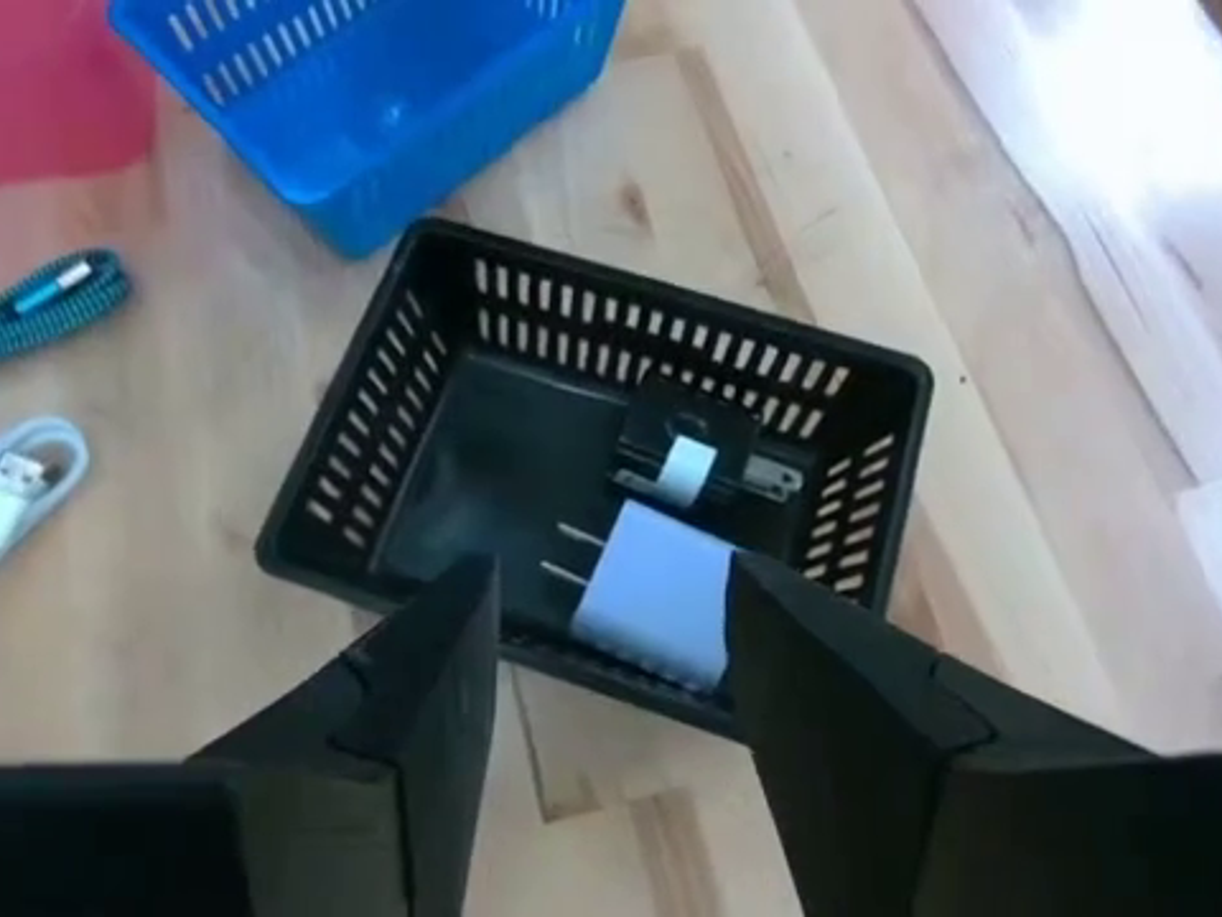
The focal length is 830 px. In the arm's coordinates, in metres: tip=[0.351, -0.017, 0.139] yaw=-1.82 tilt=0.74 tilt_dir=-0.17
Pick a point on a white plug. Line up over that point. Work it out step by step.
White plug: pixel (647, 584)
Spot straight below the gripper: (620, 681)
Gap right in the image ≈ 0.008 m
Gap up in the image ≈ 0.028 m
Image right, in the arm's axes = (cos(yaw), sin(yaw)) = (cos(-1.82), sin(-1.82)) = (-0.247, -0.969)
Image up, in the arm's axes = (-sin(yaw), cos(yaw)) = (0.969, -0.247)
Move = gap right × image right + gap up × image up = 0.008 × (-0.247, -0.969) + 0.028 × (0.969, -0.247) = (0.025, -0.015) m
New position = tip + move = (0.351, -0.017) + (0.025, -0.015) = (0.376, -0.032) m
Length of the move = √(0.025² + (-0.015)²) = 0.029 m
Already lined up (within 0.02 m)? 0.029 ≥ 0.02, so no
